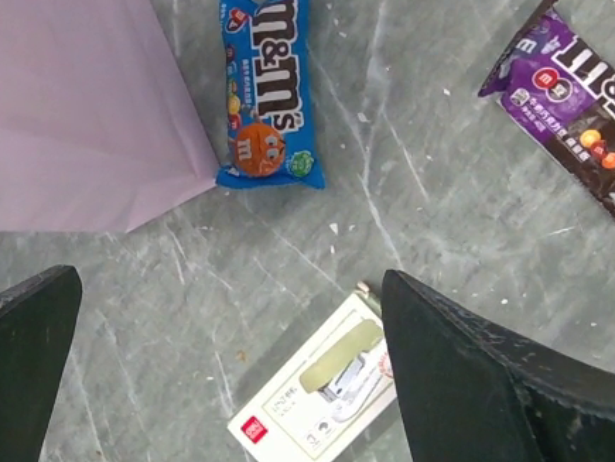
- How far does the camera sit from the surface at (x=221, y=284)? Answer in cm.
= 35.2
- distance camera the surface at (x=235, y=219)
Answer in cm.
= 35.0
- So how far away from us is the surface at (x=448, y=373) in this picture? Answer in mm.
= 103
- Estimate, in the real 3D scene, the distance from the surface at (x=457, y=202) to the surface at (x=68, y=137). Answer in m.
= 0.214
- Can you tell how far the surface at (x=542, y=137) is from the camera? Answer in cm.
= 29.8
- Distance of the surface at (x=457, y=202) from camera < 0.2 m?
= No.
